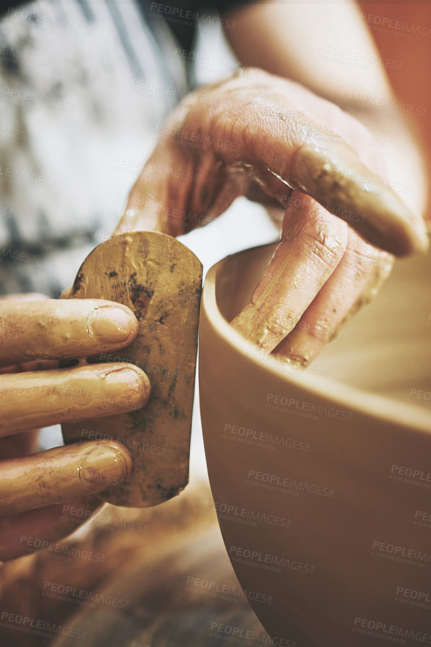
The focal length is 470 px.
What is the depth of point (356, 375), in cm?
24.4
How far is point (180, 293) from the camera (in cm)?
16.7
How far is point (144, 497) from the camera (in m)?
0.178
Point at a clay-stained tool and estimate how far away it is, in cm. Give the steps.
Position in the image: (155, 352)
Edges: (145, 231), (149, 505)
Size in the image = sqrt((149 - 145)^2 + (505 - 231)^2) = 274 px
Physical size ≈ 10.0 cm
Depth = focal length * physical size / size in the image = 470 * 10.0 / 274 = 17.2 cm
